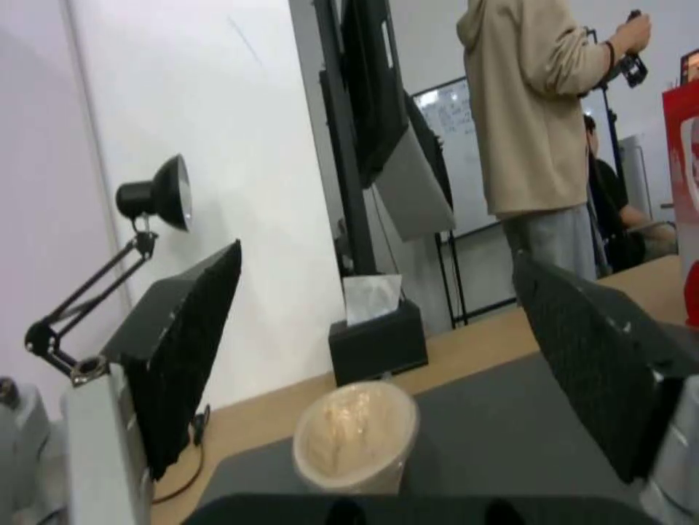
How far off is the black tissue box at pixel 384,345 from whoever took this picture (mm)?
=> Its depth is about 732 mm.
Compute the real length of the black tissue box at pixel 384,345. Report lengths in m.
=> Best guess, 0.192 m.
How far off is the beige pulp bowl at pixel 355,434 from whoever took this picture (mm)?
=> The camera is 488 mm from the beige pulp bowl at pixel 355,434.
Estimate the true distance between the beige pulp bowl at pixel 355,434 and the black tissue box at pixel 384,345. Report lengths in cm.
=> About 25.8 cm.
